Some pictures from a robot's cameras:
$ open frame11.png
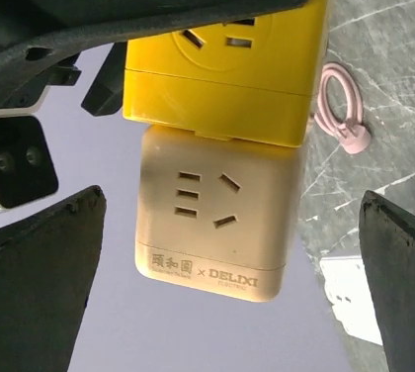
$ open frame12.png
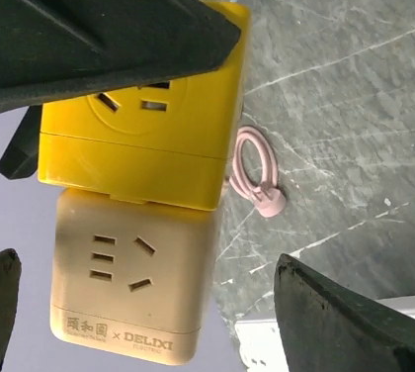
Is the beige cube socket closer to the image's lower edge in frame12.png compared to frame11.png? yes
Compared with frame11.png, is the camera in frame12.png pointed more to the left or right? right
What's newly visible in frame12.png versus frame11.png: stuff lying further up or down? up
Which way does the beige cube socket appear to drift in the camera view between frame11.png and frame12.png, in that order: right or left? left
